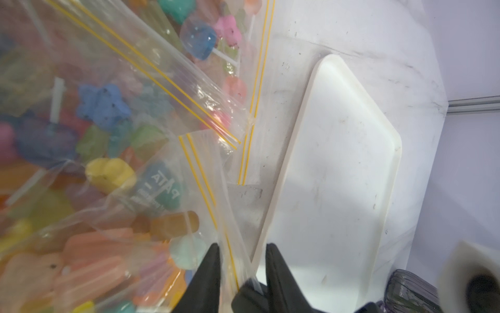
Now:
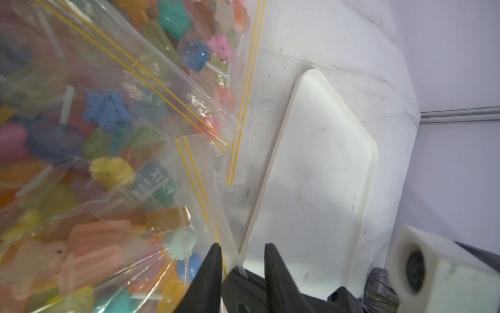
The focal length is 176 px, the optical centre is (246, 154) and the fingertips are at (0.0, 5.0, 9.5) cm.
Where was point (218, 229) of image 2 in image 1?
[228, 234]
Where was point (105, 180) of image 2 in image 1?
[103, 184]
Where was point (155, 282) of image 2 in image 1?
[162, 295]
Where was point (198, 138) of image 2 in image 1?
[203, 134]
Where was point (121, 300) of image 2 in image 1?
out of view
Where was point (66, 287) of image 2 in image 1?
[61, 306]
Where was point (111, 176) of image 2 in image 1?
[109, 180]
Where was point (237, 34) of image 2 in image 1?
[247, 16]
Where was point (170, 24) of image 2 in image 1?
[171, 5]
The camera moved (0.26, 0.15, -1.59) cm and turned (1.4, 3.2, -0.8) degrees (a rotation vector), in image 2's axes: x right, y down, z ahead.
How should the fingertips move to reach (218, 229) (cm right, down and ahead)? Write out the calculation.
Same point in image 1: (228, 234)
Lens distortion: small
Without the rotation = (228, 234) rotated by (-1.4, -3.2, 0.8) degrees = (217, 240)
Disparity in y = 240 - 229 = 11 px
Pixels from centre = 240 - 154 = 86 px
Depth = (focal length · move down - pixels from centre · move ahead) / disparity = (176 · 0.15 - 86 · (-1.59)) / 11 = (26.4 - (-136.74)) / 11 = 163.14 / 11 = 14.8 cm
Right of the camera ≈ -2.4 cm
Down from the camera ≈ 6.0 cm
Offset = (right, down, depth) - fingertips = (-2.4, 6.0, 14.8) - (0.0, 5.0, 9.5) = (-2.4, 1.0, 5.3) cm
Would closing now pinch that exact spot? no
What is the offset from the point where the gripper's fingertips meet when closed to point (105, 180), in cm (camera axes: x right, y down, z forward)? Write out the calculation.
Same point in image 1: (103, 184)
Lens distortion: small
Without the rotation = (103, 184) rotated by (-1.4, -3.2, 0.8) degrees = (85, 188)
Disparity in x = 85 - 105 = -20 px
Pixels from centre = 85 - 246 = -161 px
Depth = (focal length · move right - pixels from centre · move ahead) / disparity = (176 · 0.26 - (-161) · (-1.59)) / (-20) = (45.76 - 255.99) / (-20) = -210.23 / (-20) = 10.5 cm
Right of the camera = (x - centre x) · depth / focal length = (105 - 246) · 10.5 / 176 = -8.4 cm
Down from the camera = (y - centre y) · depth / focal length = (180 - 154) · 10.5 / 176 = 1.6 cm
Offset = (right, down, depth) - fingertips = (-8.4, 1.6, 10.5) - (0.0, 5.0, 9.5) = (-8.4, -3.4, 1.0) cm
Would closing now pinch that exact spot? no
